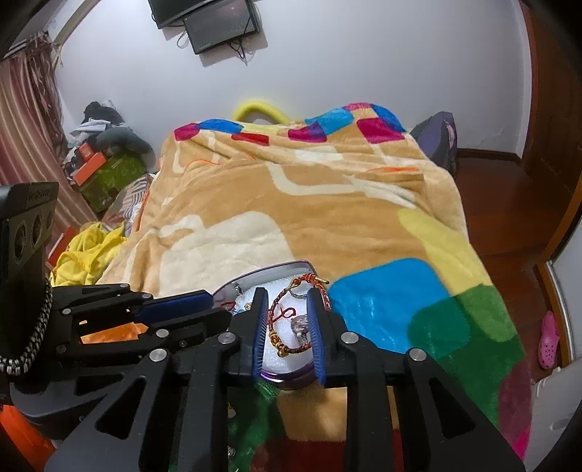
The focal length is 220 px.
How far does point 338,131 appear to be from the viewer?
1.849 ft

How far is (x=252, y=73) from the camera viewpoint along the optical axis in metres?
1.038

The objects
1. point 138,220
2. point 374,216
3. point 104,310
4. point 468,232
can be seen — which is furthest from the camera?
point 468,232

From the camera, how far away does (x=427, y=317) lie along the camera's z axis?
0.145m

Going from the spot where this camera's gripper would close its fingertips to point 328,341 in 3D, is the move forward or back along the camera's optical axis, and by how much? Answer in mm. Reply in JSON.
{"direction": "back", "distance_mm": 51}

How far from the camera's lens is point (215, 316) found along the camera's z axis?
127mm

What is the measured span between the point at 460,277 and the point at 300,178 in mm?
241

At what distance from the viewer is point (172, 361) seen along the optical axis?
0.210 ft

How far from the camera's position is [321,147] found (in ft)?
1.825

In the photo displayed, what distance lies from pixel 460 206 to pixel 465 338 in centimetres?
30.6

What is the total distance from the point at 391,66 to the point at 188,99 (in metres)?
1.271

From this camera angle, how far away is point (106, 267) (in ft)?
1.533

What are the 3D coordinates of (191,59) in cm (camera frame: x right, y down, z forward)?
(-56.9, -112.0, 95.7)

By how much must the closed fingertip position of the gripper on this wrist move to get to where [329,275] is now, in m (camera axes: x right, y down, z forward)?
(0.041, -0.004, 0.076)

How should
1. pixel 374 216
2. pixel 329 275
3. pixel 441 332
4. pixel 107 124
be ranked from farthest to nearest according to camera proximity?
pixel 107 124 > pixel 374 216 > pixel 329 275 > pixel 441 332

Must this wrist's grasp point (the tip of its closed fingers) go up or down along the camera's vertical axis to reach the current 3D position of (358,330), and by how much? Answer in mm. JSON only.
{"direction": "down", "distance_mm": 33}

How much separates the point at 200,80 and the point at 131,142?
28.25 inches

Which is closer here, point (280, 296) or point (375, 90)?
point (280, 296)

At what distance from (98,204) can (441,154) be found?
237.7cm

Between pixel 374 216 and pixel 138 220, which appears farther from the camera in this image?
pixel 138 220

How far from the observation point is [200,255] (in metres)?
0.268

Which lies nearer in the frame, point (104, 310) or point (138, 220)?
point (104, 310)

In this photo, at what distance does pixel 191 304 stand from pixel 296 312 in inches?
3.01

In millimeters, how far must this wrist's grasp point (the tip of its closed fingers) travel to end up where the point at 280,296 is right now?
51

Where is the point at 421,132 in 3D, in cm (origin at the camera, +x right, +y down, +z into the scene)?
(79.5, -62.2, 100.3)

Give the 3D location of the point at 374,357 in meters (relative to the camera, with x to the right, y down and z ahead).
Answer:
(0.032, 0.041, 0.066)

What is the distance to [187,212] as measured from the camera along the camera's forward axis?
321 millimetres
